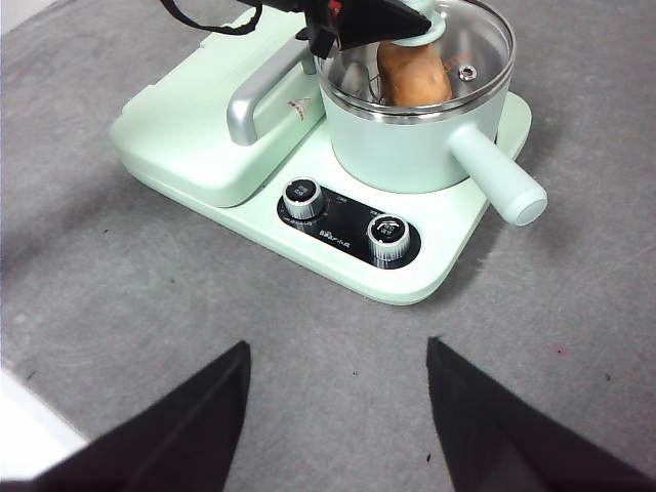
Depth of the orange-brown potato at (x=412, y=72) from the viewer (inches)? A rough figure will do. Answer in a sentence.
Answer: It's roughly 14 in from the lens.
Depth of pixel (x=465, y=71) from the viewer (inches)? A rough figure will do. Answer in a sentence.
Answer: It's roughly 15 in from the lens.
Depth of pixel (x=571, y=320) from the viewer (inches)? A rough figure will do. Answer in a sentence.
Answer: It's roughly 15 in from the lens.
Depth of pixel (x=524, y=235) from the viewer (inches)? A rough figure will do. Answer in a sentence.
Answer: It's roughly 17 in from the lens.
